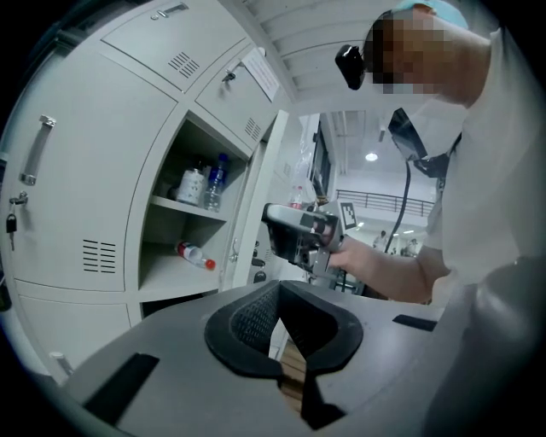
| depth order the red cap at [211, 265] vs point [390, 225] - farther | point [390, 225] |
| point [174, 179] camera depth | 49.6 centimeters |
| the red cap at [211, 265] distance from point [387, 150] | 612.3 centimeters |
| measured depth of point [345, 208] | 22.7 centimeters |
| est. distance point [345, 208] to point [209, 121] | 38.3 centimeters |
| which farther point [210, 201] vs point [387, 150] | point [387, 150] |
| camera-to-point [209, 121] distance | 26.5 centimeters |
